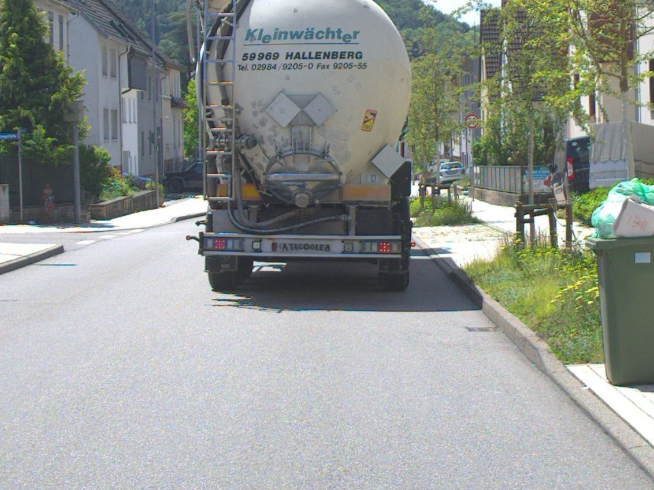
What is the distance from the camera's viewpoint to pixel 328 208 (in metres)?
25.0

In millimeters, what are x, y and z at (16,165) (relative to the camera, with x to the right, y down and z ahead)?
(-7981, -2042, 50702)

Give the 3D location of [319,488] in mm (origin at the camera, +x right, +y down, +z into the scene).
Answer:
(-35, 1181, 9687)

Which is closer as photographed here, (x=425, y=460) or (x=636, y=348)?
(x=425, y=460)

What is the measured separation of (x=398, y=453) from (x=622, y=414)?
2173mm

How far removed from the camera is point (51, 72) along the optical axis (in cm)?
5304

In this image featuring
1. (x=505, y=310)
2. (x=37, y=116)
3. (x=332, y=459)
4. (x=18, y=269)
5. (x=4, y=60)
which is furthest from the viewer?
(x=4, y=60)

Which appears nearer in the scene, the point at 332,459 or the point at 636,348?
the point at 332,459

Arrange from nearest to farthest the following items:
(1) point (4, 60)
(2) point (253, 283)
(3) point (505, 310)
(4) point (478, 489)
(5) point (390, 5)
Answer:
(4) point (478, 489)
(3) point (505, 310)
(5) point (390, 5)
(2) point (253, 283)
(1) point (4, 60)

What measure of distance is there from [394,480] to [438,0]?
137ft

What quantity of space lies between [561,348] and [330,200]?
6.84 m

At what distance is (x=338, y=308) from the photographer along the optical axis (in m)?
22.0

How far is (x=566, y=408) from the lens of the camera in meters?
13.0

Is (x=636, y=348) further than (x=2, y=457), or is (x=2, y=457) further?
(x=636, y=348)

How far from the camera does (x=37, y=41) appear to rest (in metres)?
52.7

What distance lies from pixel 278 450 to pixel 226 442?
1.57 feet

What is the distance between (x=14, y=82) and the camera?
170 feet

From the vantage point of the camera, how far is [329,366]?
15.5 meters

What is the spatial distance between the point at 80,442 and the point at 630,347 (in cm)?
422

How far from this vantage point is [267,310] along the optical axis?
21477 mm

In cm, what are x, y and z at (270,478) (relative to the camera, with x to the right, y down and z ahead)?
(-29, 117, 1001)

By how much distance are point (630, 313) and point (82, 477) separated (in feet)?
16.1

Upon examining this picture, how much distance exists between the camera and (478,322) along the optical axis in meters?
19.9
